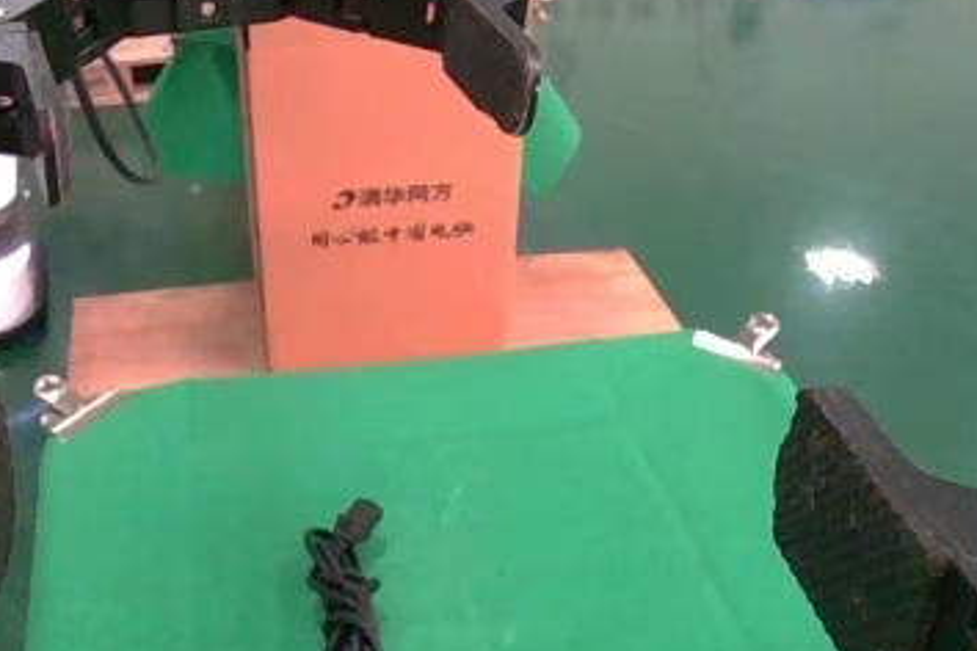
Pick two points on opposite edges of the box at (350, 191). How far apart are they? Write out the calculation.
Actual size ≈ 39.5 cm
Edges: (255, 199), (519, 178)
Apparent size = √((519 - 255)² + (199 - 178)²) = 265 px
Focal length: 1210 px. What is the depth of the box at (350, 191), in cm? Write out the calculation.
Distance = focal length · actual size / apparent size = 1210 · 39.5 / 265 = 180.4 cm
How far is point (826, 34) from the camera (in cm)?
307.3
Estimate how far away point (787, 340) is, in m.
2.051
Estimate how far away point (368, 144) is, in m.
1.748
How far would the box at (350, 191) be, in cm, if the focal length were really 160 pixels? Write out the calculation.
Distance = focal length · actual size / apparent size = 160 · 39.5 / 265 = 23.8 cm
